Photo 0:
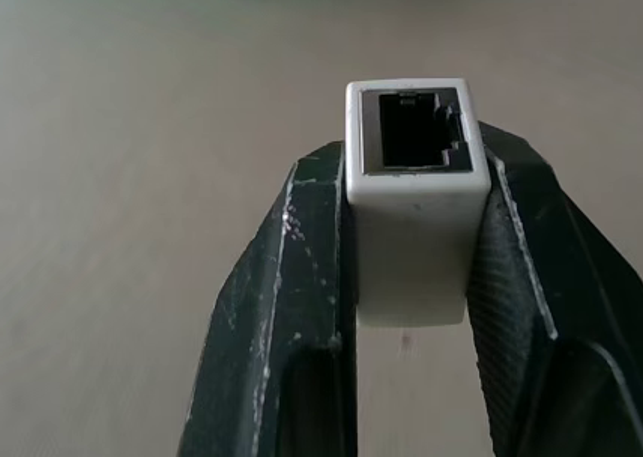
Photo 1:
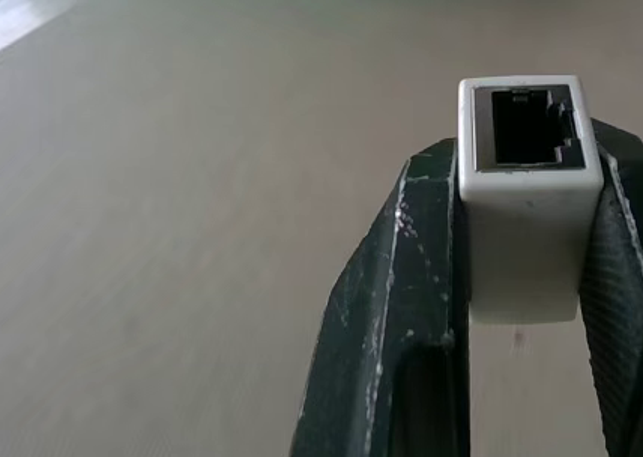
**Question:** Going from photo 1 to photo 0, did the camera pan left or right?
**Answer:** Right.

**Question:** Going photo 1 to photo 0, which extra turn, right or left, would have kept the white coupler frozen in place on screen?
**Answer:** Left.

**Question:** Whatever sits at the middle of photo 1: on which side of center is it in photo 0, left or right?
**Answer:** Left.

